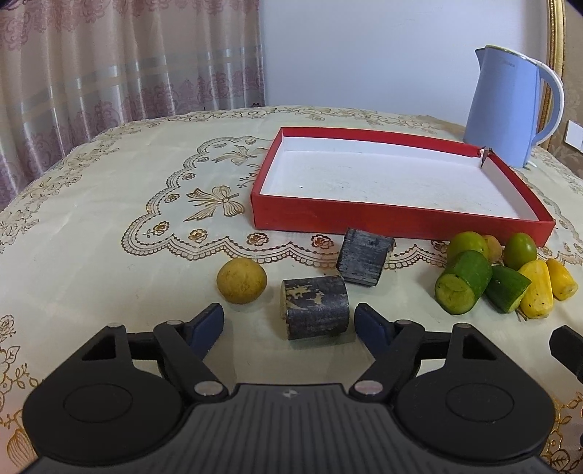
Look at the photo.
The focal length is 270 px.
From where this photo was taken, how far away is the red tray?
A: 361mm B: 210mm
Answer:
B: 210mm
How wide is the yellow round fruit where the fingers would close on it?
A: 8mm B: 4mm C: 15mm D: 31mm
Answer:
D: 31mm
From the tablecloth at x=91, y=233, how far is the yellow round fruit at x=241, y=280?
A: 119mm B: 334mm C: 200mm
Answer:
C: 200mm
Along the viewing direction, how far away is the yellow round fruit?
A: 163mm B: 80mm
Answer:
A: 163mm
I want to know how far the tablecloth is from the camera.
A: 430mm B: 236mm C: 71mm D: 130mm
Answer:
B: 236mm
